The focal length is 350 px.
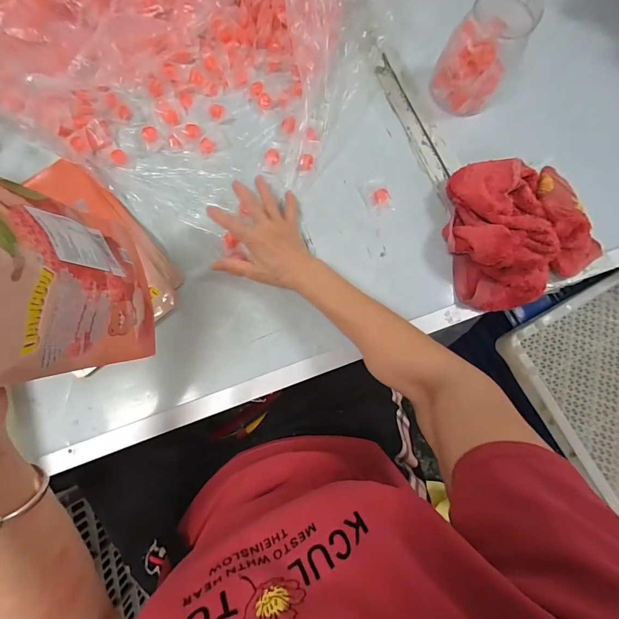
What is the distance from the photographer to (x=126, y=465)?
19.54 inches

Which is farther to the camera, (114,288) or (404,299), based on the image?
(404,299)

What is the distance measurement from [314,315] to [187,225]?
8.76 inches

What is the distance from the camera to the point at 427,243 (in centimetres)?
50.0

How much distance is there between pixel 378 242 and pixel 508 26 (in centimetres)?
32.5

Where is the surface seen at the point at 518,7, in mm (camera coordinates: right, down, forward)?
(270, -394, 456)

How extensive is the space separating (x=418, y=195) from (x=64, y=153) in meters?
0.504

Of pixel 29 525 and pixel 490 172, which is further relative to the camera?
pixel 490 172

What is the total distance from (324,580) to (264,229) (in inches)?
13.91

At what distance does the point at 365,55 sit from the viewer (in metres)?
0.518

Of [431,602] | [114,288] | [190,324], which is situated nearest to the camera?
[431,602]

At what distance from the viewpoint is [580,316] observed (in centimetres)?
71.6

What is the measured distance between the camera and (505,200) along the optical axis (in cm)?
46.4

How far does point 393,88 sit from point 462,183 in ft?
0.703

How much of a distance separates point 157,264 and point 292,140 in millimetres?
272

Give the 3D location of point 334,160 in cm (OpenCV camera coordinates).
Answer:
(3.6, -22.6, 51.8)

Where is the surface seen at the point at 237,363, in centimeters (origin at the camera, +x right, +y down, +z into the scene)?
(-9.7, 7.0, 45.3)

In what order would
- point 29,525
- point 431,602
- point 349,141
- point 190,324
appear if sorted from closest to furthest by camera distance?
point 431,602
point 29,525
point 190,324
point 349,141

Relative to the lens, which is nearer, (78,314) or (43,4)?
(78,314)

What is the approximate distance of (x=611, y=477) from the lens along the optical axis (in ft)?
2.171

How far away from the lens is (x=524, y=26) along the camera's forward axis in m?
0.449

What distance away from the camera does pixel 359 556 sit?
0.769ft

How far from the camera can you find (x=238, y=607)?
0.221 metres
